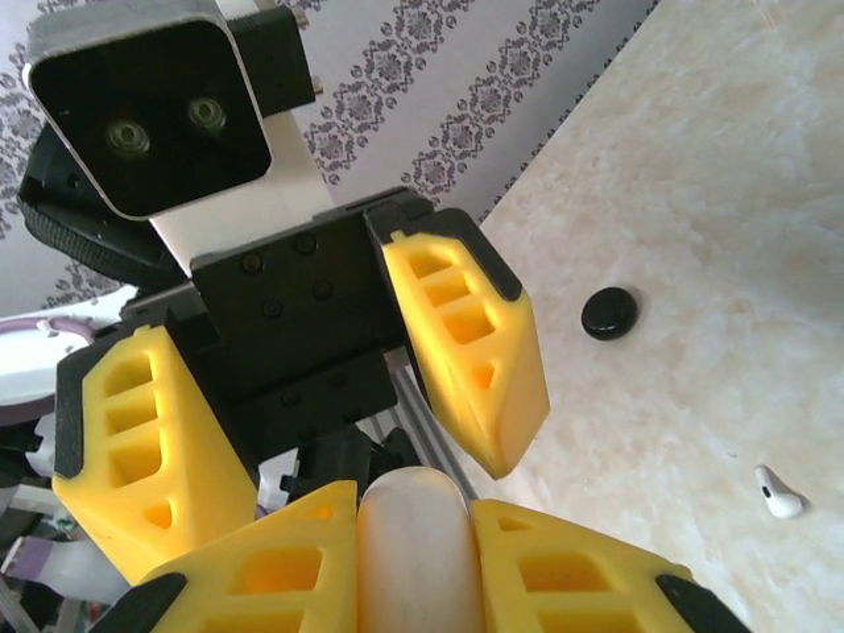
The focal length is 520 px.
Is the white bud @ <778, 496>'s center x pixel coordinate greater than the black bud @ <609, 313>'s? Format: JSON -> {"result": "yes"}
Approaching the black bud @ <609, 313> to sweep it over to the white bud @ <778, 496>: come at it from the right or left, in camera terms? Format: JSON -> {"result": "left"}
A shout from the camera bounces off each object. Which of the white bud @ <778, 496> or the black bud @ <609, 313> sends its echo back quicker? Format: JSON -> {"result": "the white bud"}
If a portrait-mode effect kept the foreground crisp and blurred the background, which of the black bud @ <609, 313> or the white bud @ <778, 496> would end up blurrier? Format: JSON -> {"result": "the black bud"}
